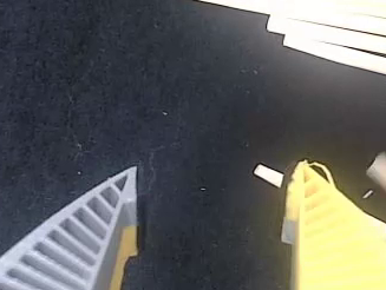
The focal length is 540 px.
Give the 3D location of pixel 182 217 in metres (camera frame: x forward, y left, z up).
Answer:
(0.189, 0.004, -0.025)

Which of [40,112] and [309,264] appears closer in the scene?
[309,264]

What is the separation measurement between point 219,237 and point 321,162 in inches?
1.76

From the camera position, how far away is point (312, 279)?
97 millimetres

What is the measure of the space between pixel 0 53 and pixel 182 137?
68mm

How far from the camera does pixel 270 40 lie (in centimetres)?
18.3

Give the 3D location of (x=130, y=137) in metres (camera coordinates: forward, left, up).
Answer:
(0.185, 0.022, 0.003)

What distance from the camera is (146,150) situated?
18.6 centimetres

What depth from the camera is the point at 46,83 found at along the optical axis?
0.597 feet

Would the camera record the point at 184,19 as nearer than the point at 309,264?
No

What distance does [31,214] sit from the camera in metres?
0.19

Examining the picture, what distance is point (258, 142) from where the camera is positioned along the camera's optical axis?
0.19 metres

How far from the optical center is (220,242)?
0.19 metres

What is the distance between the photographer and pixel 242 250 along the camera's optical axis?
0.628 ft

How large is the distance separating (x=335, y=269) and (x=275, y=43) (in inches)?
4.00

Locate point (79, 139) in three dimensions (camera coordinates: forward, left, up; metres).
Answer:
(0.185, 0.039, 0.002)

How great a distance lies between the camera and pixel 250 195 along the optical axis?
0.19m

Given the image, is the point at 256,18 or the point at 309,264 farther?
the point at 256,18

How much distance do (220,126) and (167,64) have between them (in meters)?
0.03

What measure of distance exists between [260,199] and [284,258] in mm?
23
